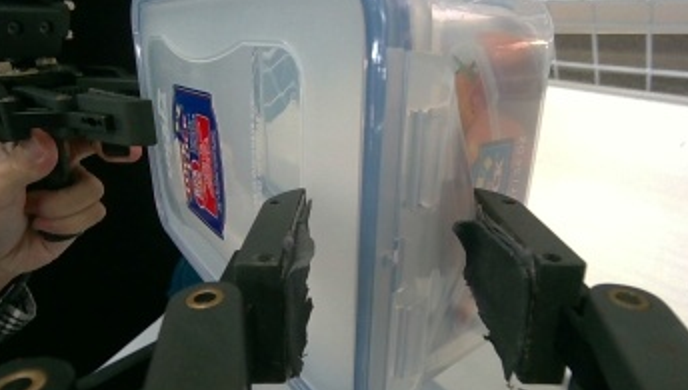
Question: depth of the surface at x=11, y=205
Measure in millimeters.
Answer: The camera is 257 mm from the surface at x=11, y=205.

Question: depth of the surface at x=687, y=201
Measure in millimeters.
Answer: The camera is 384 mm from the surface at x=687, y=201.

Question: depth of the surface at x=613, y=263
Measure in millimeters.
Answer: The camera is 365 mm from the surface at x=613, y=263.

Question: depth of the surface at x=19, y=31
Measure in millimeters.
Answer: The camera is 247 mm from the surface at x=19, y=31.

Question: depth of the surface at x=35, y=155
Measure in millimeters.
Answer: The camera is 236 mm from the surface at x=35, y=155.

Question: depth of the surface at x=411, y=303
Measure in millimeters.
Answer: The camera is 105 mm from the surface at x=411, y=303.

